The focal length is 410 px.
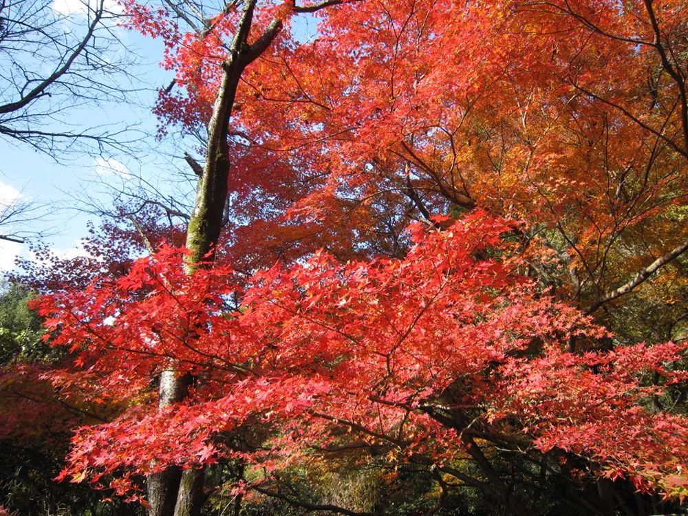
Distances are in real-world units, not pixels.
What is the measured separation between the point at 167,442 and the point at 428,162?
24.1 ft

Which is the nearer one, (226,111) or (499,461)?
(226,111)

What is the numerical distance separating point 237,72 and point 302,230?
4.21 metres

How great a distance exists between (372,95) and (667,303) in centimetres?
790

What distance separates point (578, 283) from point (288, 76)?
6.36 meters

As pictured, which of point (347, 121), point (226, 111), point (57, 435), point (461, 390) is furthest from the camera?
point (57, 435)

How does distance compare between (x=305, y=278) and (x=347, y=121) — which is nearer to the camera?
(x=305, y=278)

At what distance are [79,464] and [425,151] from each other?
8.10 meters

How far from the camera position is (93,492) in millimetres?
8867

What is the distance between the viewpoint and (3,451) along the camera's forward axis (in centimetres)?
885

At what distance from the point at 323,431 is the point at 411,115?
470 centimetres

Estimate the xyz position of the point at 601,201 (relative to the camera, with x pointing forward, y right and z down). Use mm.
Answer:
(7121, 4436, -965)

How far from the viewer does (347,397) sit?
11.1 ft

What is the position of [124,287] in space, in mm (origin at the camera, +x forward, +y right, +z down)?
(2873, -1527, 208)

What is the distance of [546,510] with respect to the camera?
25.3 ft

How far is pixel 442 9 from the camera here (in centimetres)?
720

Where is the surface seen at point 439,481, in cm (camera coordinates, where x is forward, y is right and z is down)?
(625, 145, 339)

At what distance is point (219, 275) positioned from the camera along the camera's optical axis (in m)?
3.16

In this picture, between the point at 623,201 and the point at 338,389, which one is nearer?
the point at 338,389

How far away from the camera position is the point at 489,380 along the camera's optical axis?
5.70 meters

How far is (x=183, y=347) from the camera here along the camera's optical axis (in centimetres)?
315

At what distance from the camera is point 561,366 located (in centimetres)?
480

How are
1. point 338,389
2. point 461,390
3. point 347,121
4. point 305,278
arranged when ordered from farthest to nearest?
point 347,121
point 461,390
point 338,389
point 305,278
